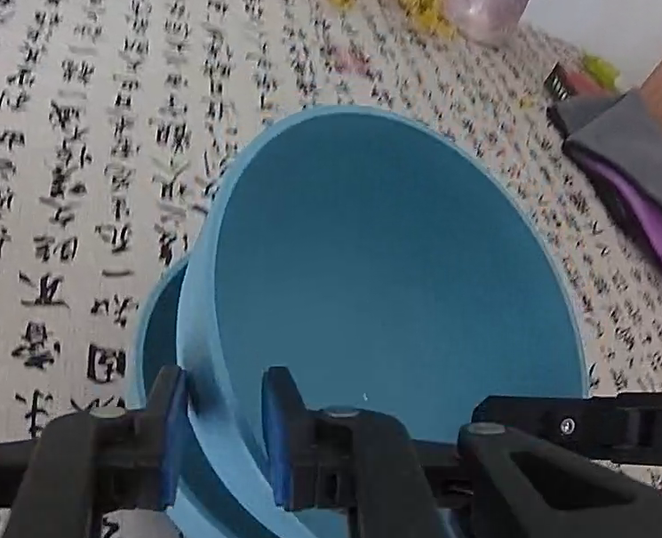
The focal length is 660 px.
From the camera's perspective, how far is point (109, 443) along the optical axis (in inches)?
3.73

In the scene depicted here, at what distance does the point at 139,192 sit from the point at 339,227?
170mm

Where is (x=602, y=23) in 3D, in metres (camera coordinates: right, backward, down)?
(0.482, -1.023, -0.406)

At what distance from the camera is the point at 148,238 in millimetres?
336

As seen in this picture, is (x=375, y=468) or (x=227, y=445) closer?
(x=375, y=468)

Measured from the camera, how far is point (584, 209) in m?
0.592

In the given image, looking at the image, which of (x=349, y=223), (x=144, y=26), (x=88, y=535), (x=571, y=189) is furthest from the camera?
(x=571, y=189)

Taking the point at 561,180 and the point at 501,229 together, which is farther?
the point at 561,180

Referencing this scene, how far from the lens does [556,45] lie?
937mm

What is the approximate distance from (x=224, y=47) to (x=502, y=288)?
344mm

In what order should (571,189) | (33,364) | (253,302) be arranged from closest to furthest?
(253,302) → (33,364) → (571,189)

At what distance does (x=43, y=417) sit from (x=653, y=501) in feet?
0.777

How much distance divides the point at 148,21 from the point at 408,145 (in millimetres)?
334

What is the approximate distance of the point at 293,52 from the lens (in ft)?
1.754

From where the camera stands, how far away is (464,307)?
0.241 meters

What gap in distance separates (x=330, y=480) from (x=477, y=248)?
15.3 centimetres

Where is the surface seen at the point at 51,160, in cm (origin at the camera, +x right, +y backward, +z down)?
(-15.2, -33.7, -5.9)

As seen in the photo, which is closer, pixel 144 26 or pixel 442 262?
pixel 442 262

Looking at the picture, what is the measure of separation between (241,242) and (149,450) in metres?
0.108

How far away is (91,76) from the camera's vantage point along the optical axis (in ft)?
1.308

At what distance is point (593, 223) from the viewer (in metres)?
0.582

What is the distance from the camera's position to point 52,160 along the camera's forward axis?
1.109 ft

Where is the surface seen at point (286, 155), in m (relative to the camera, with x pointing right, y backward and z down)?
(-0.013, -0.196, -0.034)
